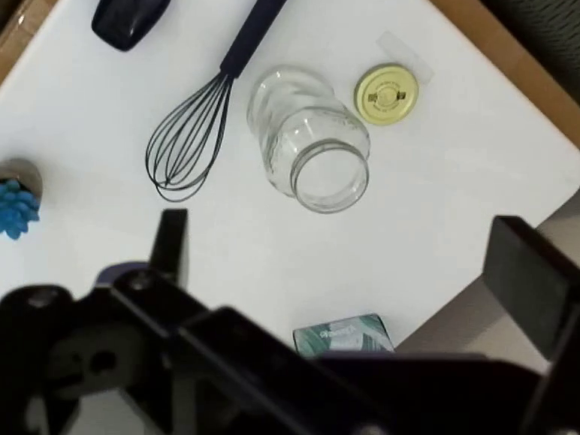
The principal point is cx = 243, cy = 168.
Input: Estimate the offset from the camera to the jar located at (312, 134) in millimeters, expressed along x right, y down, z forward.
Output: 56, -26, 428
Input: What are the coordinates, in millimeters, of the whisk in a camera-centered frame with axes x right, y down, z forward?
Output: -66, -12, 587
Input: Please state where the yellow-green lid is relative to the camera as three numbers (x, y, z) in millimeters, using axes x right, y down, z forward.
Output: 150, -78, 571
